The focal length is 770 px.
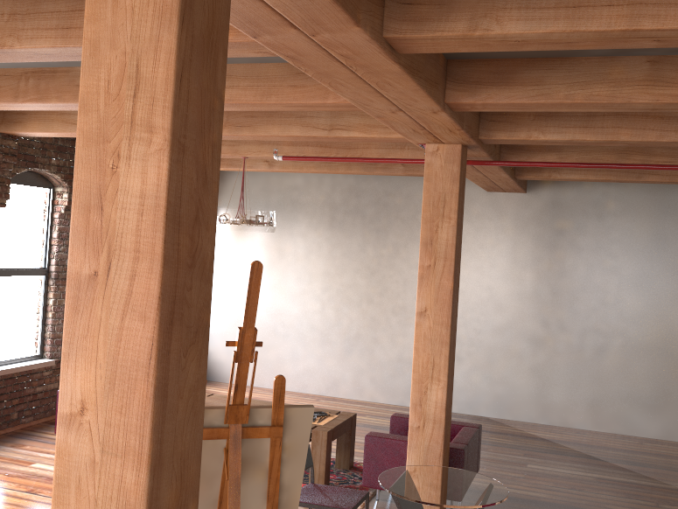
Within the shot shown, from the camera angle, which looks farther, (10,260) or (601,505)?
(10,260)

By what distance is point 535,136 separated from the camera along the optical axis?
235 inches

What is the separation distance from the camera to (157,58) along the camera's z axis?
199 cm

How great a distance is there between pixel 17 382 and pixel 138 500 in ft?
23.3

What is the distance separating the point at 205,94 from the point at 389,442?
16.5ft

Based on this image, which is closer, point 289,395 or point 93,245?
point 93,245

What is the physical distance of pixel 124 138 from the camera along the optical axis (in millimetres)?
2014

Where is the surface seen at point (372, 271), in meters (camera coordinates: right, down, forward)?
(0.48, 0.24, 11.23)

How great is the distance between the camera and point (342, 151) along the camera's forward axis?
8.00 meters

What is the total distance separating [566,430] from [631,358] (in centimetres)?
126

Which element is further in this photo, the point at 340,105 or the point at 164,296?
the point at 340,105

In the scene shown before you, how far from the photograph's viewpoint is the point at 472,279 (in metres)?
10.8

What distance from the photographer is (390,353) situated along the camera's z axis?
11128mm

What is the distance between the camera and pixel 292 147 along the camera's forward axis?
8173 mm

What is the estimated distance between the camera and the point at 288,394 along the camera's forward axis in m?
11.3

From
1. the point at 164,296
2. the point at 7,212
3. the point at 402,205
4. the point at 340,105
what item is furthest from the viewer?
the point at 402,205

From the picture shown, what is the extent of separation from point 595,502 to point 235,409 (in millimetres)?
5344

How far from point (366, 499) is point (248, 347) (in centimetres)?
224

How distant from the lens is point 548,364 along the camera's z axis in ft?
34.3

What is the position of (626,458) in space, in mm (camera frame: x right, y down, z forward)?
(3269, 2318, 8931)

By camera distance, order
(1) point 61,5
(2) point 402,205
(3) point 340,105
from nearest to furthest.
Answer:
(1) point 61,5
(3) point 340,105
(2) point 402,205

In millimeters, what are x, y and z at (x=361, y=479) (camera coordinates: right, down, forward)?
(214, 2126, 7388)

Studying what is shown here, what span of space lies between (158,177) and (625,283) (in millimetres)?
9206
